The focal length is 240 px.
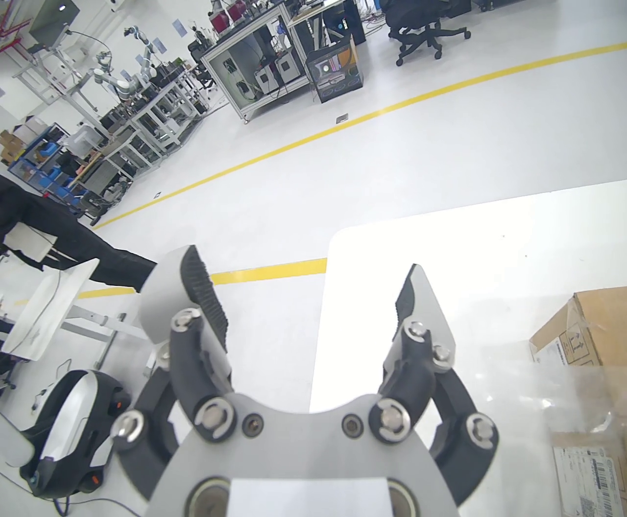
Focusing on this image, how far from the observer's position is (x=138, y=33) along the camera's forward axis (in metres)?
3.492

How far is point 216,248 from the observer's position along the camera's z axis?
193.7 centimetres

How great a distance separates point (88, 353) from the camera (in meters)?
1.923

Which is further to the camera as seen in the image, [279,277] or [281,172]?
[281,172]

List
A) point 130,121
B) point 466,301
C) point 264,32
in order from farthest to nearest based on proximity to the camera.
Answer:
point 130,121
point 264,32
point 466,301

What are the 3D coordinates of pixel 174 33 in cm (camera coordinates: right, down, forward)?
(-271.5, -471.2, 443.5)

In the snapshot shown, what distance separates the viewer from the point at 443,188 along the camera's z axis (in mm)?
1281

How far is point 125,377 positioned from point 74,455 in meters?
0.561

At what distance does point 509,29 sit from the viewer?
1.799m

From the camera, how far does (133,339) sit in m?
1.788

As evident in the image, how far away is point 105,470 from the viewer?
1228 millimetres

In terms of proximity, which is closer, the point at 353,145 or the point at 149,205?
the point at 353,145

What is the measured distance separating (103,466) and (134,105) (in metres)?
4.986

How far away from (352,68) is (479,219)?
2.533 m

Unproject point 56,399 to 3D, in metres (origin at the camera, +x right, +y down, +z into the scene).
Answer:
(-1.500, 0.831, 1.261)

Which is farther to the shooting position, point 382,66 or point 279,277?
point 382,66

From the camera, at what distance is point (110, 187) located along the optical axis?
4196 mm

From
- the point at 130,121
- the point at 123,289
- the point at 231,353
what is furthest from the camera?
the point at 130,121

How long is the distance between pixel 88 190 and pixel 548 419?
224.72 inches

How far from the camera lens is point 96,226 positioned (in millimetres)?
3934

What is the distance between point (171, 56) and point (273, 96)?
393.2 centimetres

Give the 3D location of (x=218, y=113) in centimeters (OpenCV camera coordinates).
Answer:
(-158.5, -268.6, 414.6)

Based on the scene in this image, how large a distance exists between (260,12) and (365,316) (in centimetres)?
353.8
